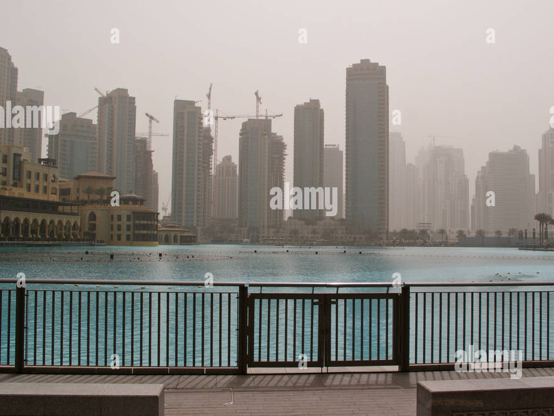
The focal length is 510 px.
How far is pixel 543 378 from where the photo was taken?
425 centimetres

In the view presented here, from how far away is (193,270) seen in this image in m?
72.4

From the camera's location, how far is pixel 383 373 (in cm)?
686

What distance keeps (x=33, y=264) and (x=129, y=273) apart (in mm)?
18858

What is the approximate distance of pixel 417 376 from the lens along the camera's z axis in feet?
22.0

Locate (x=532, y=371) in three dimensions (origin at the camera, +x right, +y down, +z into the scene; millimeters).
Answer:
(3621, 2322, 6920)

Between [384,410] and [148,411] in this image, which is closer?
[148,411]

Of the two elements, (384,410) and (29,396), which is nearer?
(29,396)

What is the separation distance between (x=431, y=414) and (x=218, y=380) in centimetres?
327

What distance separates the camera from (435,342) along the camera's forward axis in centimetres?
1454

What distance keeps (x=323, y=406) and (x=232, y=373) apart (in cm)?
169

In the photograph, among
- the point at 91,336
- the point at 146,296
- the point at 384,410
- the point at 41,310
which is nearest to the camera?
the point at 384,410

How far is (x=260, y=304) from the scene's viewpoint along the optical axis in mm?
6964

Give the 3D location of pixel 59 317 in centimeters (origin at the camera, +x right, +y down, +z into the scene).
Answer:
(-964, 488, 2289)

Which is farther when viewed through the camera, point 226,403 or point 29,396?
point 226,403

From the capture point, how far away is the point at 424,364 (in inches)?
280

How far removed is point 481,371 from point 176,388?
4181 millimetres

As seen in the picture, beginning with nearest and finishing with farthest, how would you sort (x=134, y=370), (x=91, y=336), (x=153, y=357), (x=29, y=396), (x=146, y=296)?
(x=29, y=396), (x=134, y=370), (x=153, y=357), (x=91, y=336), (x=146, y=296)

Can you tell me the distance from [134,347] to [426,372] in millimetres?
11033

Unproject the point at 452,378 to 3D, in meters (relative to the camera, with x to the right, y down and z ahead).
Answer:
(2.35, 2.28, 6.58)

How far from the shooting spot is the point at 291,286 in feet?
23.7

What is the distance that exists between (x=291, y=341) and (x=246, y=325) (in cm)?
1024

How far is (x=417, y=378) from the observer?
261 inches
